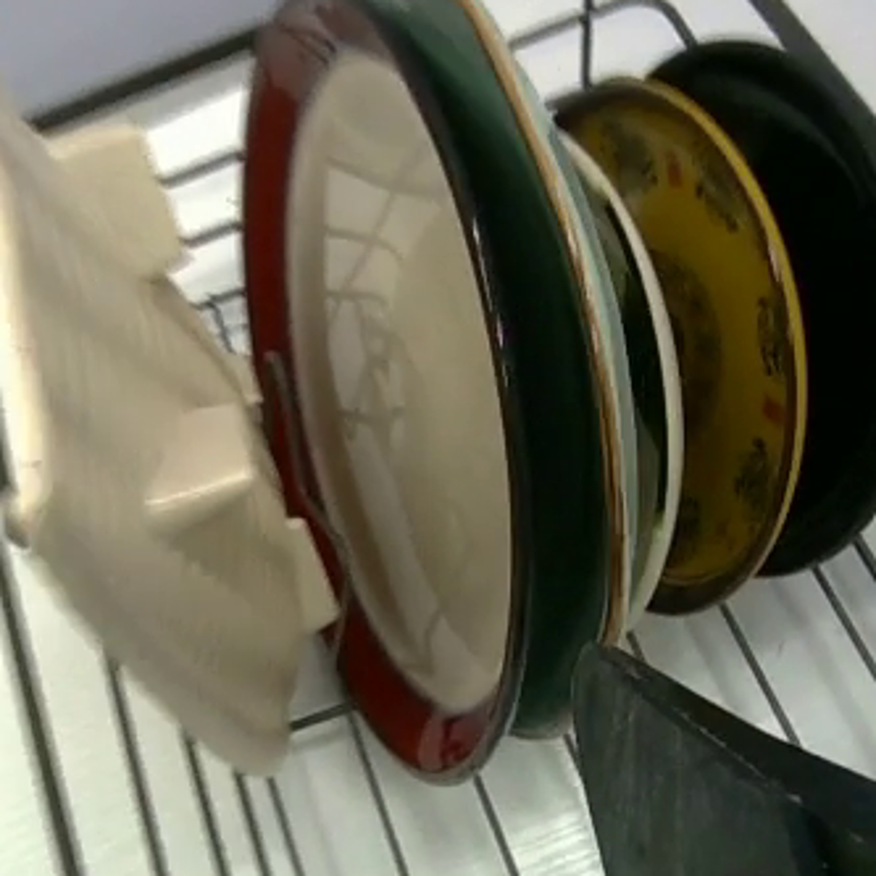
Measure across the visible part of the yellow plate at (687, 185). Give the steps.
Real size ≈ 13.1 cm
Opposite edges: (653, 82), (747, 576)
Size in the image = √((747 - 653)² + (576 - 82)²) = 503 px
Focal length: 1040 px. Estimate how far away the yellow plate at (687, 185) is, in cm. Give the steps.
Depth = focal length · real size / size in the image = 1040 · 13.1 / 503 = 27.1 cm
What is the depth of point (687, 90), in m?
0.285
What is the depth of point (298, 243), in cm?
31.2
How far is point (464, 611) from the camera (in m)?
0.279
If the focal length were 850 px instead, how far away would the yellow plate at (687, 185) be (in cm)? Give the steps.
Depth = focal length · real size / size in the image = 850 · 13.1 / 503 = 22.1 cm
